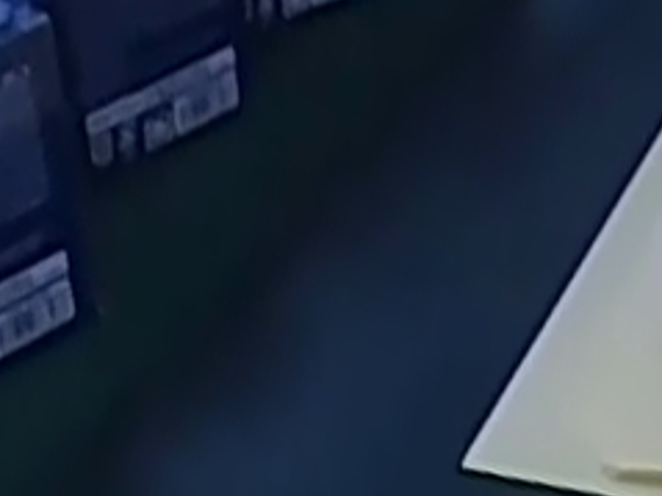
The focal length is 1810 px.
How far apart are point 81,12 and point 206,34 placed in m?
0.054

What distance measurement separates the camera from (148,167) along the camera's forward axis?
0.577 metres

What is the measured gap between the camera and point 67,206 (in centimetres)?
48.8

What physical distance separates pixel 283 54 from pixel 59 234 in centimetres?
19.1

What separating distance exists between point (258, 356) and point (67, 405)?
0.101m

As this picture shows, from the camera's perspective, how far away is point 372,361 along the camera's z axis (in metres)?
0.625

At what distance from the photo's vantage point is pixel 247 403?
0.561 m

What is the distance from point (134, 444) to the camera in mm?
505

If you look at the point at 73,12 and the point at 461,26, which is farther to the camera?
the point at 461,26

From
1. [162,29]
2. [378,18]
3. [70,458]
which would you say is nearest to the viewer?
[70,458]

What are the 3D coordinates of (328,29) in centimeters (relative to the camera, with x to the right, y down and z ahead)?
(-0.1, -8.2, 67.9)

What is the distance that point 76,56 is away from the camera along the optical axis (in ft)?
1.780

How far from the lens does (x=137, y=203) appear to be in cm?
57.0

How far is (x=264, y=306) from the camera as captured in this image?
1.960ft

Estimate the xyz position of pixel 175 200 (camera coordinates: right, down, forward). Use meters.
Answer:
(-0.050, -0.015, 0.586)

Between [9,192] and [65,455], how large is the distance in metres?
0.077

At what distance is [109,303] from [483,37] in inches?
12.26

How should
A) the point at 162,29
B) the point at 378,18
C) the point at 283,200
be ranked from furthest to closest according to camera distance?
the point at 378,18
the point at 283,200
the point at 162,29

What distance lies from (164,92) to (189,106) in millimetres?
13

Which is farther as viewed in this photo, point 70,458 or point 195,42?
point 195,42

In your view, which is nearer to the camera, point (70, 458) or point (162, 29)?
point (70, 458)

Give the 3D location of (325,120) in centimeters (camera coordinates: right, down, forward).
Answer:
(-0.2, -4.7, 66.8)

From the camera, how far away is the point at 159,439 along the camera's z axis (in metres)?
0.511
